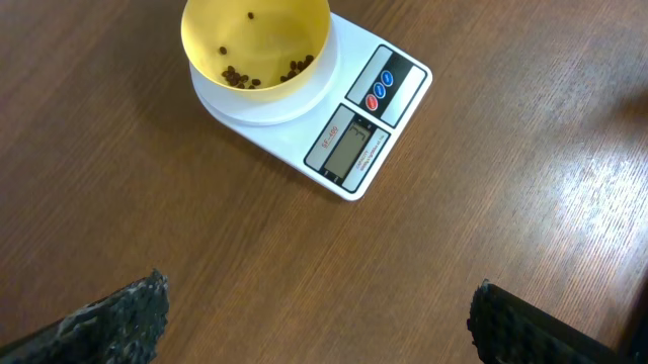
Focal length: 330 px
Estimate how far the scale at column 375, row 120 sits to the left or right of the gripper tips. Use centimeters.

right by 4.7 centimeters

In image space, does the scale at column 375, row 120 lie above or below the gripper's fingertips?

above

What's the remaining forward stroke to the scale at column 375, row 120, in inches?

9.1 inches

